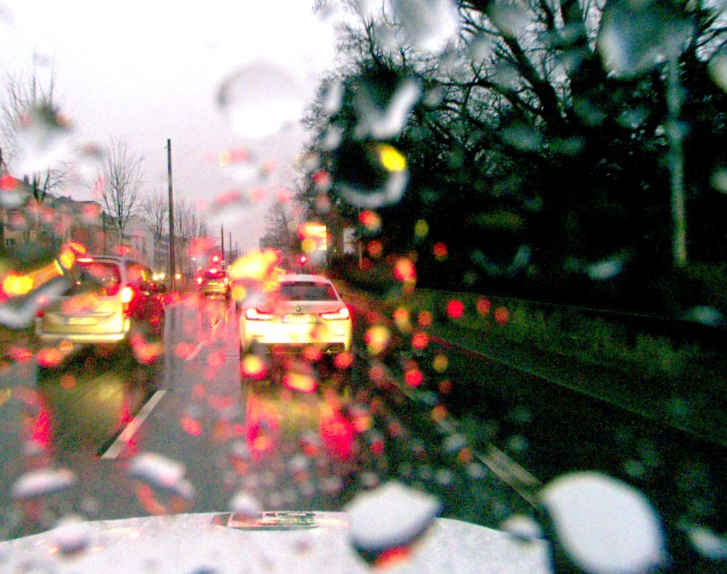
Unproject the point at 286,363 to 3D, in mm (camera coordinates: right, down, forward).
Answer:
(-1238, 1135, 9798)

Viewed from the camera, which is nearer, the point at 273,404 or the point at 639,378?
the point at 639,378

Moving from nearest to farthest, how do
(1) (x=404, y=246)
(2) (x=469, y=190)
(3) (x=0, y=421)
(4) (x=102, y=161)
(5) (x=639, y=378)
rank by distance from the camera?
(5) (x=639, y=378)
(3) (x=0, y=421)
(2) (x=469, y=190)
(4) (x=102, y=161)
(1) (x=404, y=246)

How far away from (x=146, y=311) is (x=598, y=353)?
6.82 metres

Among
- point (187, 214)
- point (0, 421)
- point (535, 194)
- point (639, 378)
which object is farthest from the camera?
point (187, 214)

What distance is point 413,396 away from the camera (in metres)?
7.95

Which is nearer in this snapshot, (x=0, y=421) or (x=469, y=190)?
(x=0, y=421)

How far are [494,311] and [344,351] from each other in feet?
16.0

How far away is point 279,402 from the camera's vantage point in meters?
9.77

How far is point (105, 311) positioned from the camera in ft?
32.9

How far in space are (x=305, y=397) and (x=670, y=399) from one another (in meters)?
4.64

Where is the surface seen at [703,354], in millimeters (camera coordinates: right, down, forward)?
(3498, 694, 7600)

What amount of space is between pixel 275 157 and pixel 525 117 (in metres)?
42.3

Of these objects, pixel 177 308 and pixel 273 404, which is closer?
pixel 273 404

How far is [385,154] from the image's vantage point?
2944cm

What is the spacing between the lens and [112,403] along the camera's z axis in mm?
9994

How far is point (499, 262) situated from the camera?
60.6ft

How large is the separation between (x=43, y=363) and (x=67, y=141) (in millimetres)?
7938

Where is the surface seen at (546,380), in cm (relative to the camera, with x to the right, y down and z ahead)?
(230, 120, 907)

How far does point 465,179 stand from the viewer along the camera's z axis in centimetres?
2217

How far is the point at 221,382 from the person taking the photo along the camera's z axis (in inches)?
375

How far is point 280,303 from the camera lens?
983cm

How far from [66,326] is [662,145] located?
11618mm
